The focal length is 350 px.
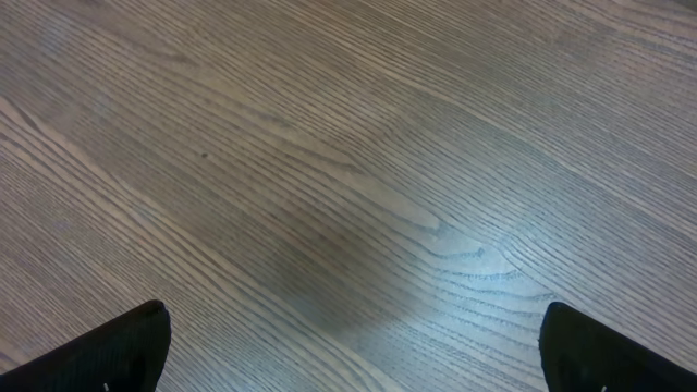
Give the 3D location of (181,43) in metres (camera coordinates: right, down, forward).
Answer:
(-0.151, -0.138, 0.315)

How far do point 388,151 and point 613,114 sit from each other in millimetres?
180

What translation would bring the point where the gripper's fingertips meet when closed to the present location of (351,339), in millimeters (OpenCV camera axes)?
(2, 76, 178)

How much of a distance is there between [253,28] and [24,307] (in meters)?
0.310

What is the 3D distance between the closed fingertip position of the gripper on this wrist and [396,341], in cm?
19.4

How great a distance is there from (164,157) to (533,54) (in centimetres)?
32.0

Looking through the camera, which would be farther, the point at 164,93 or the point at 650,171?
the point at 164,93

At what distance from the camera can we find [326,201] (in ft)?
0.941

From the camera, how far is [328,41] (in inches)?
11.94

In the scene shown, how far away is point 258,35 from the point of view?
0.309 meters

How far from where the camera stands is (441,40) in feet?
0.969

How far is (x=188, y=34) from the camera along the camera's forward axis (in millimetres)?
315

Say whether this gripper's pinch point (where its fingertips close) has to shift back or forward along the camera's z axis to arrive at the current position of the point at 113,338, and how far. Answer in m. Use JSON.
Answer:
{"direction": "back", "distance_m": 0.024}

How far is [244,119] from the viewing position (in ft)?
0.987

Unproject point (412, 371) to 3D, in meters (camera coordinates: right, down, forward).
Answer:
(0.047, 0.132, 0.266)

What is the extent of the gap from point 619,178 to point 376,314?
0.216 meters

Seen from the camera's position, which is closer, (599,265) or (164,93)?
(599,265)

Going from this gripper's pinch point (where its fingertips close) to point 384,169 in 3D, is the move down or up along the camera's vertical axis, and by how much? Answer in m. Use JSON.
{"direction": "up", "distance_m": 0.056}

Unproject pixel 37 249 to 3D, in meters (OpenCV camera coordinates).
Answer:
(-0.271, 0.046, 0.303)

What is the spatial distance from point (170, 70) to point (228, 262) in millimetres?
179

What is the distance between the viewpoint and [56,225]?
0.304m

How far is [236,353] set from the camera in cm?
27.9

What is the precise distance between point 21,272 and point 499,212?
1.328ft

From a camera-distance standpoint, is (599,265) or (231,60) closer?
(599,265)

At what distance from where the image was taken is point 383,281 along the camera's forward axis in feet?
0.905
